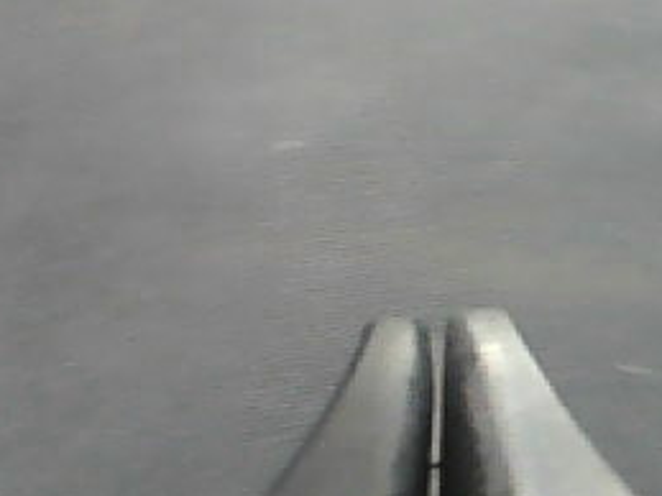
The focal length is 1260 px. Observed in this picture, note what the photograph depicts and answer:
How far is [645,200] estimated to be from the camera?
0.460 m

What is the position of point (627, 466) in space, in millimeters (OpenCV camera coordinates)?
(83, 61, 362)

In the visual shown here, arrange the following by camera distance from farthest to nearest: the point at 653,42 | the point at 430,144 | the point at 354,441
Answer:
the point at 653,42 → the point at 430,144 → the point at 354,441

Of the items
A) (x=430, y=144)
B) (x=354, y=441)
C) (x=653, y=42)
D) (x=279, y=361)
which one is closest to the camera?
(x=354, y=441)

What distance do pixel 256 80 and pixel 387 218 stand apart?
0.375 ft

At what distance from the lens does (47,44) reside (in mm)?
568

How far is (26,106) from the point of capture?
52.8 cm

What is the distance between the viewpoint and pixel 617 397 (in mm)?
382

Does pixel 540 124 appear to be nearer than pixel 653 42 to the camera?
Yes

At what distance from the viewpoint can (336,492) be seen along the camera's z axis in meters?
0.094

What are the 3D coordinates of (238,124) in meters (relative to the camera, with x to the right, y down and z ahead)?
(-0.037, -0.050, 0.511)

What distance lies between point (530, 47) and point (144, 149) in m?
0.177

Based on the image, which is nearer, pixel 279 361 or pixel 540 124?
pixel 279 361

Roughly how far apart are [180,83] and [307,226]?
11.9 centimetres

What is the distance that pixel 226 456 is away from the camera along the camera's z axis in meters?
0.374

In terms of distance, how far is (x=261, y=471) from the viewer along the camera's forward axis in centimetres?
36.9

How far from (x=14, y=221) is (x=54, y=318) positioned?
5.8 centimetres

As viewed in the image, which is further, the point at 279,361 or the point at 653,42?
the point at 653,42

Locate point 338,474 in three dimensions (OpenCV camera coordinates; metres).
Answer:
(0.001, 0.016, 0.096)

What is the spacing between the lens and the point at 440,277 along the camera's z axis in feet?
1.410

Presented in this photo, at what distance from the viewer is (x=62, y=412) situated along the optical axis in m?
0.390

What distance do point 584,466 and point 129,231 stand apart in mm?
372

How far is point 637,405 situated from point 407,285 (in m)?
0.088
